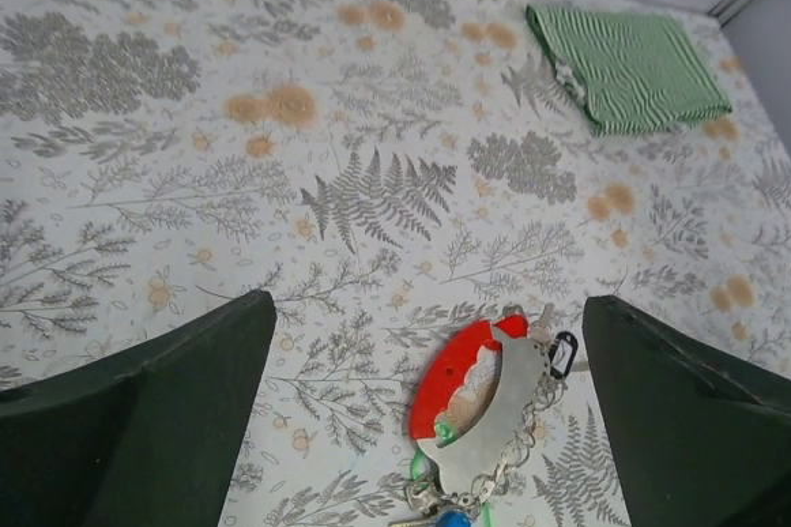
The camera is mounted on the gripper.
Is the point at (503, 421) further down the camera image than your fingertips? Yes
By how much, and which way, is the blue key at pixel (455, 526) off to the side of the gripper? Right: 0.015 m
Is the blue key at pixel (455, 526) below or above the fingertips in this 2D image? Below
